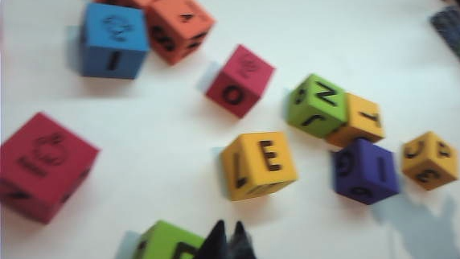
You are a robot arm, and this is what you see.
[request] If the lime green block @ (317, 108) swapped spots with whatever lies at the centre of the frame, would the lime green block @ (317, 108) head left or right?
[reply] Left
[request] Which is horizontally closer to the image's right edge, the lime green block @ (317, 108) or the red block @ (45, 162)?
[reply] The lime green block
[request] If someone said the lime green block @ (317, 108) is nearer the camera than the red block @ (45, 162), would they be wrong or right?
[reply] Wrong
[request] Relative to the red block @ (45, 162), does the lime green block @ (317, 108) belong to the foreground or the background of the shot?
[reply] The background
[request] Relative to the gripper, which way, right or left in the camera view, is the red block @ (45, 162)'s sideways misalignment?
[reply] Left
